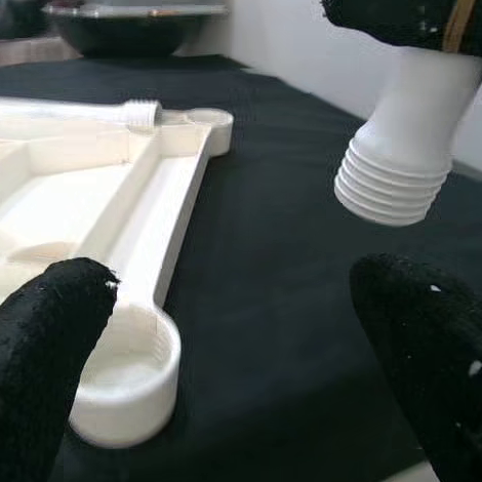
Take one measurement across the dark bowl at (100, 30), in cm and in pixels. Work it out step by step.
Physical span ≈ 28.9 cm
Endpoints: (54, 24), (184, 41)
Span in pixels = sqrt((184 - 54)^2 + (41 - 24)^2) = 131 px
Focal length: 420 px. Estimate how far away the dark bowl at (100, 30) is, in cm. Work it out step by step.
Depth = focal length * physical span / span in pixels = 420 * 28.9 / 131 = 92.7 cm
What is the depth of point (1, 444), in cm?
5.7
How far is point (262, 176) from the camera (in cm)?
40.7
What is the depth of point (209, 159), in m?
0.432
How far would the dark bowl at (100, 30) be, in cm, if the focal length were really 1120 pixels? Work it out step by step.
Depth = focal length * physical span / span in pixels = 1120 * 28.9 / 131 = 247.1 cm
